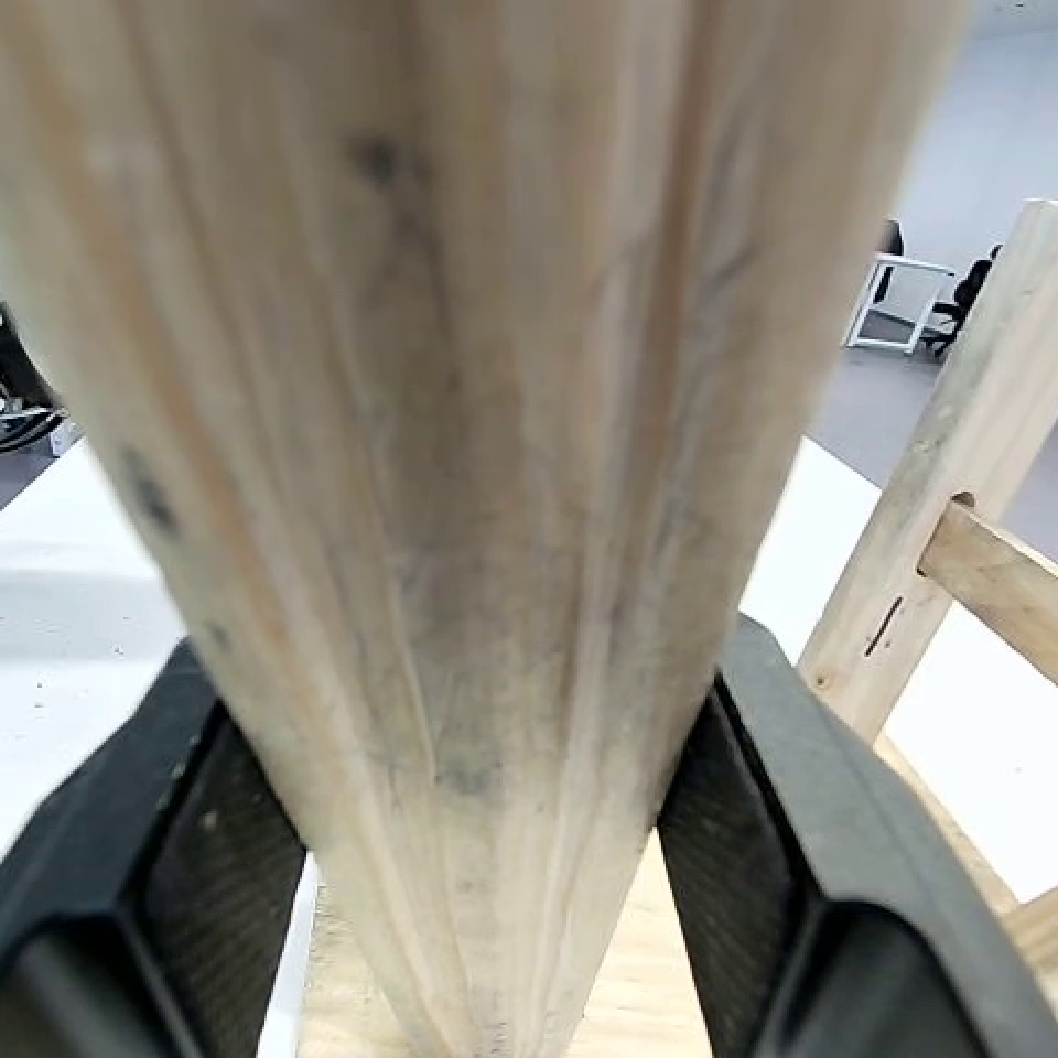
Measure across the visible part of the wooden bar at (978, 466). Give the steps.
Actual size ≈ 3.5 cm
Edge pixels: (914, 432), (1017, 486)
Size in the image = sqrt((1017 - 914)^2 + (486 - 432)^2) = 116 px
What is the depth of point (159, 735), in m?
0.063
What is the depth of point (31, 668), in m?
0.307
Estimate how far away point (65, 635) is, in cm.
32.8
